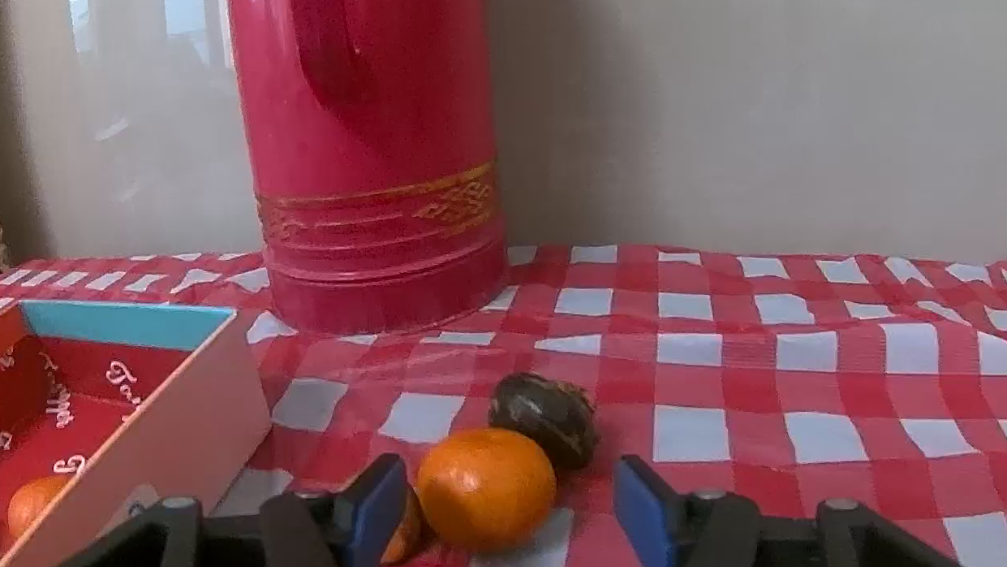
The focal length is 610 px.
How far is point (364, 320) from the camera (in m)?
0.312
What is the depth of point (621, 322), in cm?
31.3
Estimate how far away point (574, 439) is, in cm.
19.9
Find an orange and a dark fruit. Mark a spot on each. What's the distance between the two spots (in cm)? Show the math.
Orange: at (486, 486), depth ≈ 17.1 cm
Dark fruit: at (553, 413), depth ≈ 19.9 cm
Difference in the image plane ≈ 2.8 cm
Depth difference = 19.9 - 17.1 = 2.8 cm
Total distance = √(difference in the image plane² + depth difference²) = √(2.8² + 2.8²) = 4.0 cm
